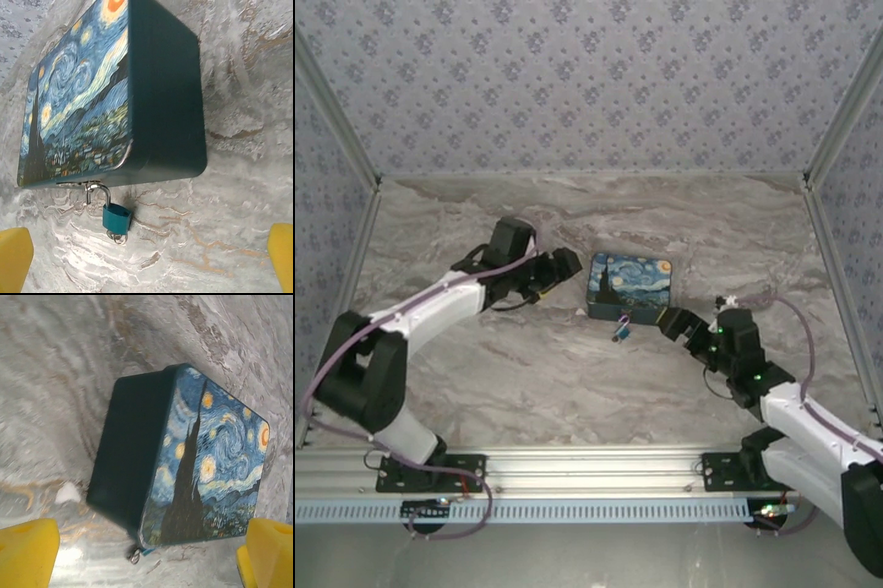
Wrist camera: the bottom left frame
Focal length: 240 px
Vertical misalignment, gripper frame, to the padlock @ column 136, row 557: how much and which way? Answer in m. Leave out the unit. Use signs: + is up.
-0.148
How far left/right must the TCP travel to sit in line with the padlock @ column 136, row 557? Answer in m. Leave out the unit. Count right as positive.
-0.016
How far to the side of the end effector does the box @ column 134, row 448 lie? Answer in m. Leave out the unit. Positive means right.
-0.013
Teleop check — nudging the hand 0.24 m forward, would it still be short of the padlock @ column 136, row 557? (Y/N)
N.
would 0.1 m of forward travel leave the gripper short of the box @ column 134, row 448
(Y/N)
N.
